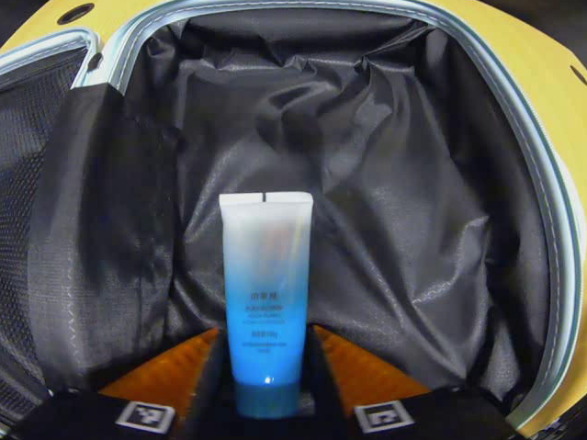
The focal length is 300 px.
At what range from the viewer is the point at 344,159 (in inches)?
6.53

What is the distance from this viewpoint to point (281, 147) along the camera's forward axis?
0.163 metres

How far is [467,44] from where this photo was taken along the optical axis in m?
0.135

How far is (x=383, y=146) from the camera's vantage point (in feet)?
0.560

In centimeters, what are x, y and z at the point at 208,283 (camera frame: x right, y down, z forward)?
(-4.3, 3.7, 14.3)

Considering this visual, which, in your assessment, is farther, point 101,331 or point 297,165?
point 297,165

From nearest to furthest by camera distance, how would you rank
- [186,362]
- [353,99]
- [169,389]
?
1. [169,389]
2. [186,362]
3. [353,99]

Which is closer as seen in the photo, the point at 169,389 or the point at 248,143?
the point at 169,389

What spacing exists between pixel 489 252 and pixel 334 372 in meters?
0.128

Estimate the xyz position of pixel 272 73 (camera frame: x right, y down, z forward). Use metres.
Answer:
(-0.012, -0.109, 0.172)

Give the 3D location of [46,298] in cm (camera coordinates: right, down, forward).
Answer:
(-8.9, 3.4, 7.5)

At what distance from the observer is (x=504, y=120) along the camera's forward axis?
0.428 ft

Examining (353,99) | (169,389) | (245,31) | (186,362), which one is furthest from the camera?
(353,99)

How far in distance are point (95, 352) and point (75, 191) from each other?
0.232 ft

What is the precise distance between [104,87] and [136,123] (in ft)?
0.092

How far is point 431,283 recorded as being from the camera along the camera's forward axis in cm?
15.2

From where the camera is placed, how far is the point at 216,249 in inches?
5.80

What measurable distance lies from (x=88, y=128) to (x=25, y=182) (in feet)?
0.241

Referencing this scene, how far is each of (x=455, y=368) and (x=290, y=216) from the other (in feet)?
0.489

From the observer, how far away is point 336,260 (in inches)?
6.03

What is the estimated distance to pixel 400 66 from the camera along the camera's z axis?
0.593 ft

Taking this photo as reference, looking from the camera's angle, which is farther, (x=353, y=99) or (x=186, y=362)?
(x=353, y=99)

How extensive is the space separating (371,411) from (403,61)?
23.0cm
